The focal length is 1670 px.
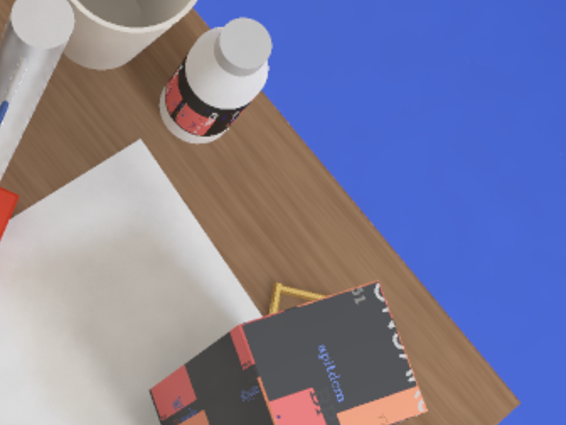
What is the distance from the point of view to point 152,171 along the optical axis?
1014 mm

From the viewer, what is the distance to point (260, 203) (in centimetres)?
103.0

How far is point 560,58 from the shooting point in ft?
7.025

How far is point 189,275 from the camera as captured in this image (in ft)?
3.292

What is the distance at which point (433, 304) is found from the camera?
1.046 meters

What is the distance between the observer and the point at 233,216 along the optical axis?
102.3cm

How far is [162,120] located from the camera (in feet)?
3.364

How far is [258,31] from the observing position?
0.935 metres

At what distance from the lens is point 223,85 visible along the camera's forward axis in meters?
0.946
